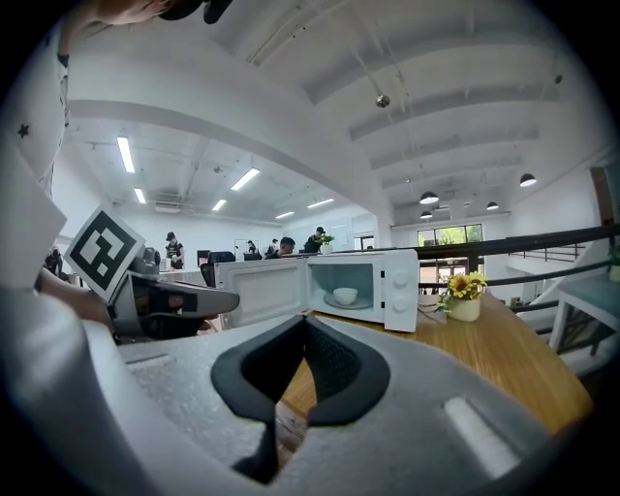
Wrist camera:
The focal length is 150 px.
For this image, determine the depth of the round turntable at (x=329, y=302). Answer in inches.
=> I'd say 23.1 inches.
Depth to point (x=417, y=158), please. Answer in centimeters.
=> Looks like 308.0 centimeters.
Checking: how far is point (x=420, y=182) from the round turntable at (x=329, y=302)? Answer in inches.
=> Best guess: 215.0 inches.
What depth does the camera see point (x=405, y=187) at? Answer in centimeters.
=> 436.8 centimeters, roughly.
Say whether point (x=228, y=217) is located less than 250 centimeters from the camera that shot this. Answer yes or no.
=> No
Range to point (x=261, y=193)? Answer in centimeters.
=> The camera is 481.0 centimeters from point (x=261, y=193).
